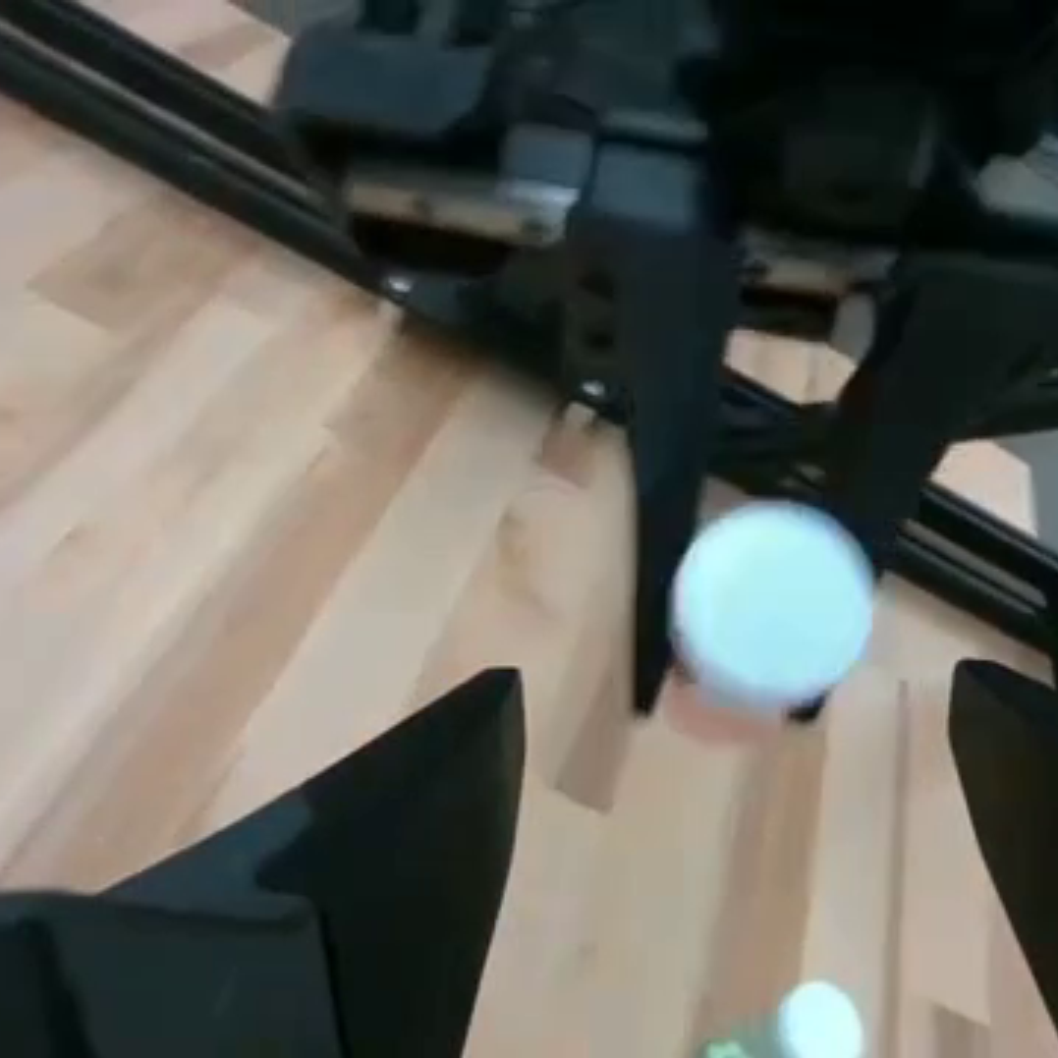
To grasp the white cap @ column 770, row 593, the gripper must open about 26 mm.
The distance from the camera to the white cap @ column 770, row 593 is 125 mm.
